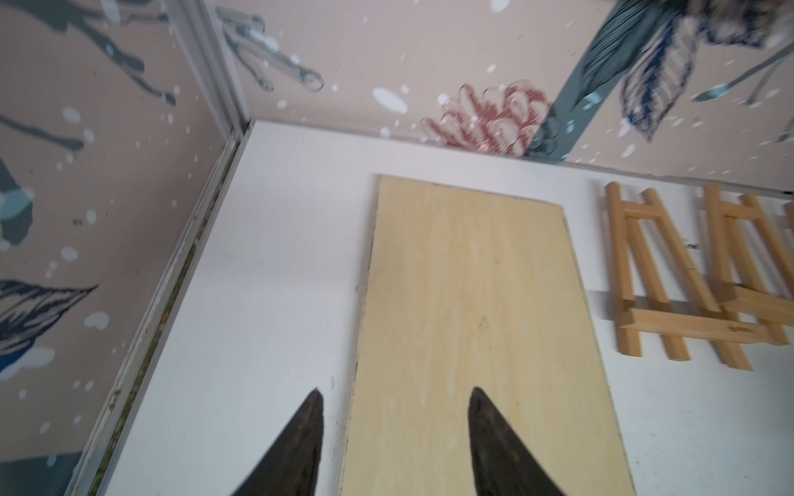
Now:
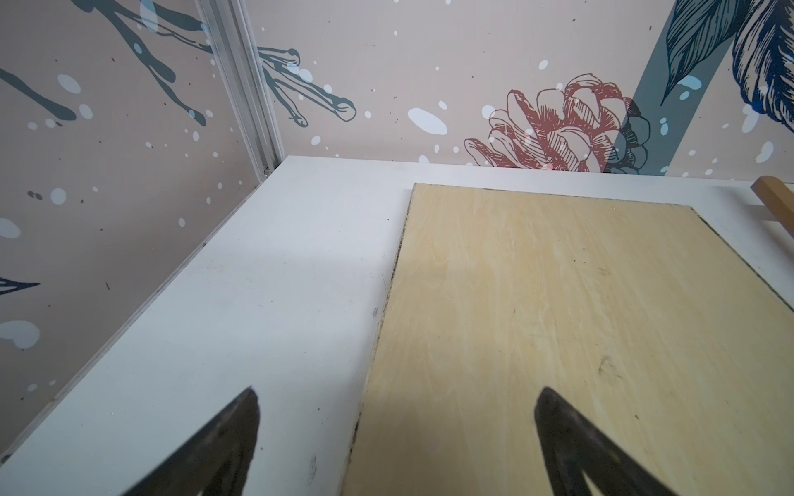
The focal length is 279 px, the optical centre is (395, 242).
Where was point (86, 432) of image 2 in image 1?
[188, 378]
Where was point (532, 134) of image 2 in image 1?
[476, 121]
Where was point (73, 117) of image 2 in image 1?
[82, 145]
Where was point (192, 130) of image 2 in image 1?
[167, 114]
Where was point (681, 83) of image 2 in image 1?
[587, 97]
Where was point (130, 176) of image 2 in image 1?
[131, 179]
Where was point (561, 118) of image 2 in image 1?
[499, 111]
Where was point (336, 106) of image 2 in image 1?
[303, 76]
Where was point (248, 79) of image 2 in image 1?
[207, 42]
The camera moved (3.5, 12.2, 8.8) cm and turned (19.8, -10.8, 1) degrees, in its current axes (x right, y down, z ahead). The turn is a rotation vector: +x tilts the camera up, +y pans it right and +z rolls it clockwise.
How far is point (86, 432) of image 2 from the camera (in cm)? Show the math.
In image 1: (188, 378)
Lens distortion: small, but non-square pixels can throw off triangulation
Estimated depth ≈ 17.7 cm
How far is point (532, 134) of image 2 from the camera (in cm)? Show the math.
In image 1: (476, 121)
Lens distortion: small
Corrected for the turn = (476, 121) rotated by (-19.8, 10.8, -1) degrees = (526, 218)
Parallax in y = 218 − 134 = 84 px
Pixels from centre = 218 − 242 = -24 px
Depth = (focal length × move down − pixels from centre × move ahead) / parallax = (279 × 12.2 − (-24) × 8.8) / 84 = (3403.8 − (-211.2)) / 84 = 3615 / 84 = 43.0 cm
